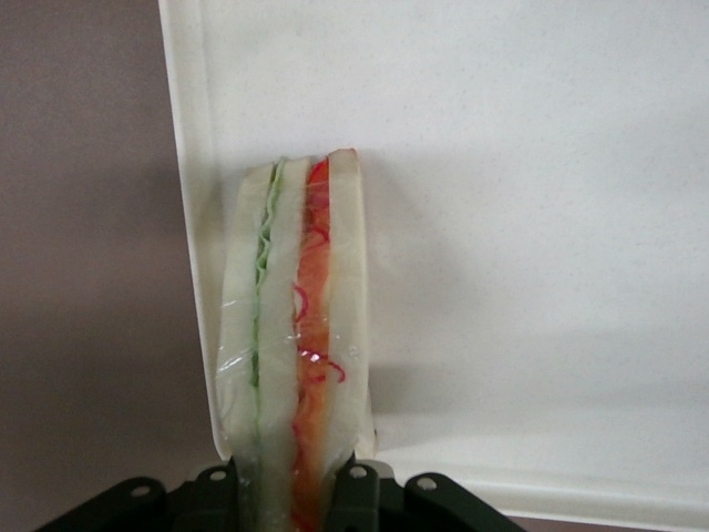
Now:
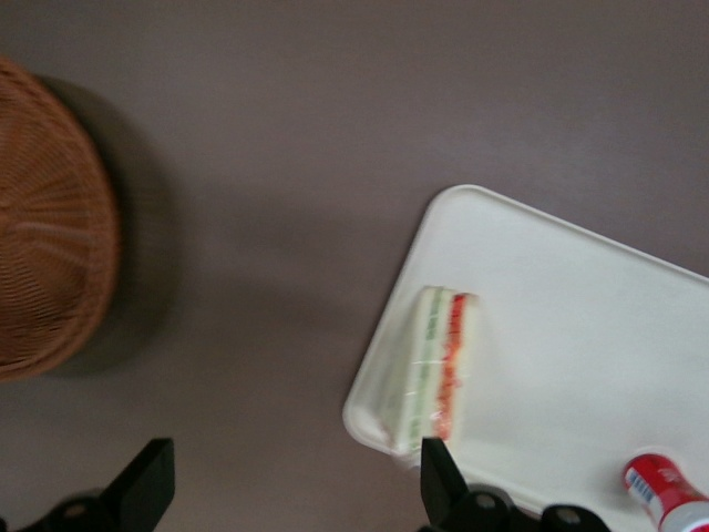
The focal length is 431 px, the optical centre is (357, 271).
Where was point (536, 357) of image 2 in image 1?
[527, 234]
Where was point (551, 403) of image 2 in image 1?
[590, 319]
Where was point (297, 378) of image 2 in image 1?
[126, 412]
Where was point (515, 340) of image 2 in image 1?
[469, 215]
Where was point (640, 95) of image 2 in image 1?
out of view
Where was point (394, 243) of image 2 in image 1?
[146, 102]
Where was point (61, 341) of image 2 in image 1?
out of view
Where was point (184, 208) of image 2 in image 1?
out of view
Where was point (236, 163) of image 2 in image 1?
out of view
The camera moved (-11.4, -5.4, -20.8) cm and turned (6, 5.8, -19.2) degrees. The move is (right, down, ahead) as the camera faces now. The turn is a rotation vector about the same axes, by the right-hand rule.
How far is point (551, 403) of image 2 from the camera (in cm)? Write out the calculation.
Match in image 1: (590, 319)
Lens distortion: small
Corrected for the turn = (590, 319) rotated by (-6, -5.8, 19.2) degrees = (507, 427)
Parallax in x = 507 − 551 = -44 px
Pixels from centre = 507 − 357 = 150 px
Depth = (focal length × move right − pixels from centre × move ahead) / parallax = (431 × (-11.4) − 150 × (-20.8)) / (-44) = (-4913.4 − (-3120)) / (-44) = -1793.4 / (-44) = 40.8 cm
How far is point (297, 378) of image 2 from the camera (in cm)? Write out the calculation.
Match in image 1: (126, 412)
Lens distortion: small
Corrected for the turn = (126, 412) rotated by (-6, -5.8, 19.2) degrees = (12, 373)
Parallax in x = 12 − 297 = -285 px
Pixels from centre = 12 − 357 = -345 px
Depth = (focal length × move right − pixels from centre × move ahead) / parallax = (431 × (-11.4) − (-345) × (-20.8)) / (-285) = (-4913.4 − 7176) / (-285) = -12089.4 / (-285) = 42.4 cm
